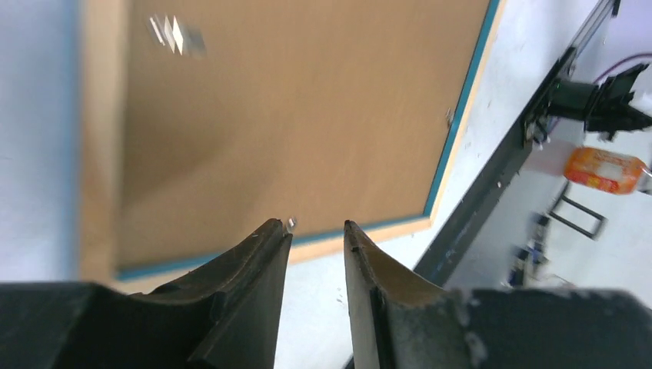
**Question:** So how far away from us is the spot at (525, 204) in this picture?
**Answer:** ~743 mm.

**Question:** Quick one: depth of the spot at (336, 101)?
**Answer:** ~240 mm.

**Question:** Check: the spot at (257, 193) nearer than 96 mm to camera? Return a boolean.
**Answer:** False

**Question:** Distance of the spot at (284, 209) from the lens?
**Answer:** ~243 mm.

**Question:** For this image, determine the depth of the spot at (201, 229).
**Answer:** ~203 mm.

**Question:** which is deeper the spot at (255, 171) or the spot at (446, 277)
**Answer:** The spot at (446, 277).

**Question:** distance the spot at (446, 277) and the spot at (257, 193)
**Answer:** ~430 mm.

